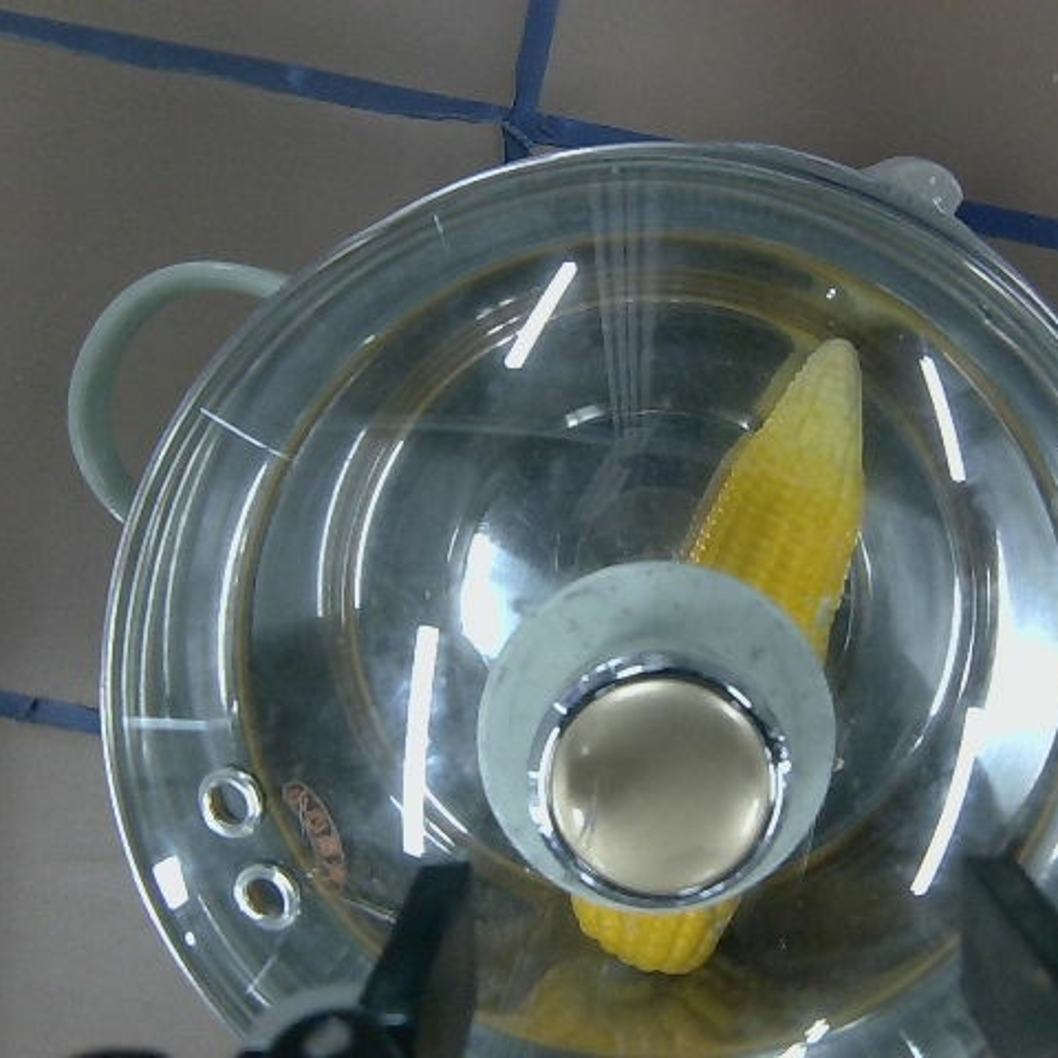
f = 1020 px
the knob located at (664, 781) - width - 3.9 centimeters
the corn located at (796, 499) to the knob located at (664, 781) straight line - 11.7 centimeters
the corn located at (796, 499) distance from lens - 27.1 centimeters
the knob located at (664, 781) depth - 17.2 centimeters
